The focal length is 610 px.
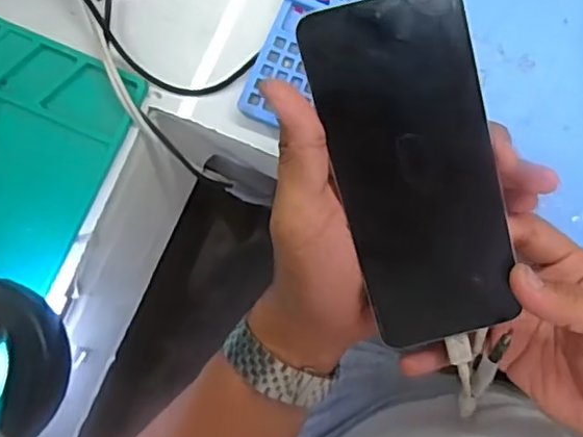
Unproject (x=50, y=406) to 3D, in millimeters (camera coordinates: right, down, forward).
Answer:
(-118, 97, 340)

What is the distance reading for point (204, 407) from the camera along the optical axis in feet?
1.122

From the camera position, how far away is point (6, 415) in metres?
0.328

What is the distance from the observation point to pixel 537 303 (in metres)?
0.278

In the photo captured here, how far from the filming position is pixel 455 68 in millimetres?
270

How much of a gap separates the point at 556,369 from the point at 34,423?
0.896 ft

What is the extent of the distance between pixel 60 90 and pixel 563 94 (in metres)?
0.339

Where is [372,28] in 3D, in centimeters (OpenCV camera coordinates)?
(3.8, -8.4, 27.3)

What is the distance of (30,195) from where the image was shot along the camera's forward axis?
0.452 m

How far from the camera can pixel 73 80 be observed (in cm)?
45.5

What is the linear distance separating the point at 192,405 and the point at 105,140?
192 millimetres

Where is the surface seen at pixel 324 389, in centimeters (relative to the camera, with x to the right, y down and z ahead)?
(2.1, 9.6, 34.0)

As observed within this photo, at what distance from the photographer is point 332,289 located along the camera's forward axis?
0.976ft

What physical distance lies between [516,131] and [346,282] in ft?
0.565

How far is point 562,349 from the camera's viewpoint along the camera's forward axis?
0.315m

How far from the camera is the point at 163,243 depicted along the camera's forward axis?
538 mm
